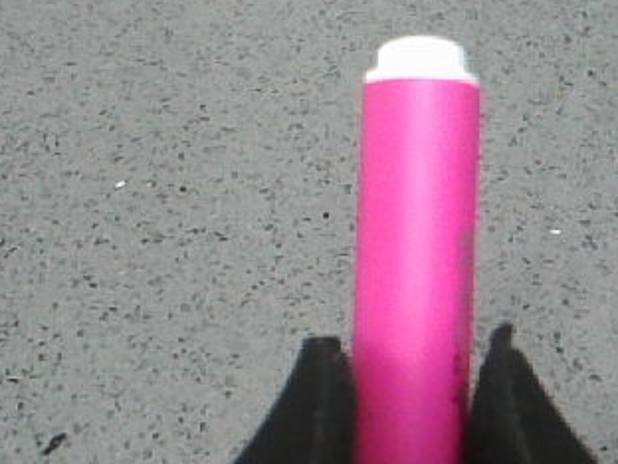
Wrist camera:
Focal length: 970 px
Is the camera more than 20 centimetres away from the surface at (605, 264)? Answer yes or no.
yes
Say the depth of the surface at (123, 324). Round it. Answer in a sentence.
The scene depth at the surface at (123, 324) is 28 centimetres.
How far is the surface at (28, 367) to the surface at (329, 42)? Round it. Answer in a sentence.
A straight line from the surface at (28, 367) to the surface at (329, 42) would be 15 centimetres long.
How far do you reckon the surface at (605, 264) is from the surface at (123, 324)? Round it. Answer in a sentence.
The straight-line distance between the surface at (605, 264) and the surface at (123, 324) is 14 centimetres.
Does the surface at (28, 367) appear closer to the camera than the surface at (329, 42) in this picture? Answer yes or no.
yes
From where this photo was taken, how far away is the surface at (121, 304)? Round it. Answer in a sentence.
Relative to the camera, the surface at (121, 304) sits at a depth of 28 centimetres.
